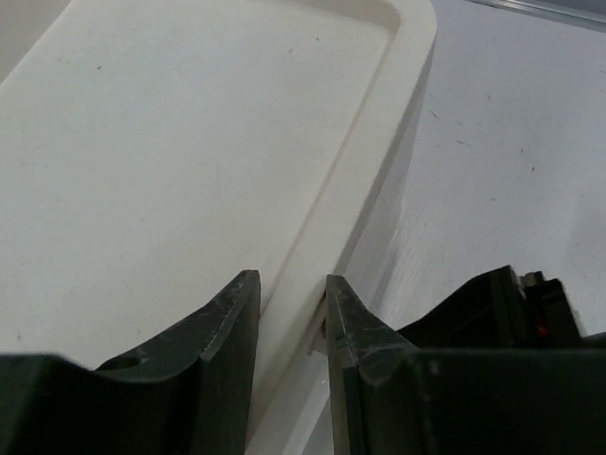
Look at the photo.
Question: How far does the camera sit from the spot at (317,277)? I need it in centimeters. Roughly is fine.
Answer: Close to 14 centimeters.

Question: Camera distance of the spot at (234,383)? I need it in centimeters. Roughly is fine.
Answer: 10 centimeters from the camera.

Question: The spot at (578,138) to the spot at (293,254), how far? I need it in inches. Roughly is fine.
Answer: About 16 inches apart.

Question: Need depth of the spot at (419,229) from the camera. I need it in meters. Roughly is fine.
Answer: Somewhere near 0.41 meters.

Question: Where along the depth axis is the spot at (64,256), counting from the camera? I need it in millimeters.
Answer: Maybe 171 millimeters.

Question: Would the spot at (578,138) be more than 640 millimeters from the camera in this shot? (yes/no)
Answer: no

